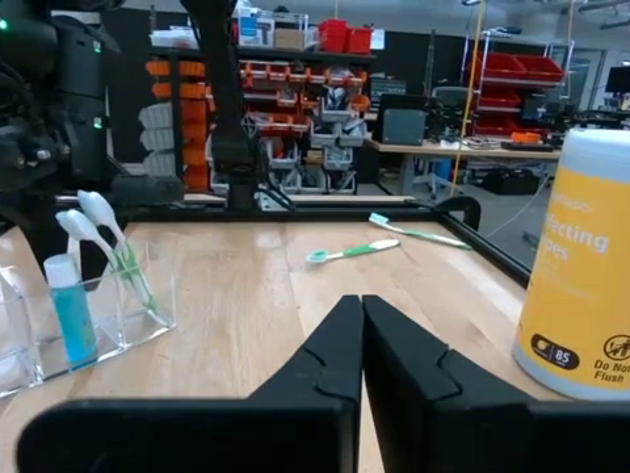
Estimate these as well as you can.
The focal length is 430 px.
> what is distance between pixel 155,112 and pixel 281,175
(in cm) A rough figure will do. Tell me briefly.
102 centimeters or so.
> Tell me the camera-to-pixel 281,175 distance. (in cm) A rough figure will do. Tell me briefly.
The camera is 252 centimeters from pixel 281,175.
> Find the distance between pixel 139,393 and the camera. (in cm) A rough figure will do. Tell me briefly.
About 33 centimeters.
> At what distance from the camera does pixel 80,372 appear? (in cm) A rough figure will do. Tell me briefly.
35 centimeters, roughly.
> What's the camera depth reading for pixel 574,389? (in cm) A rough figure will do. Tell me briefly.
About 35 centimeters.
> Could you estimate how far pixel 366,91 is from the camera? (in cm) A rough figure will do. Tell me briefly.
247 centimeters.
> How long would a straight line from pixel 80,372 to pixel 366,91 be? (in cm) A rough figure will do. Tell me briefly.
It comes to 238 centimeters.
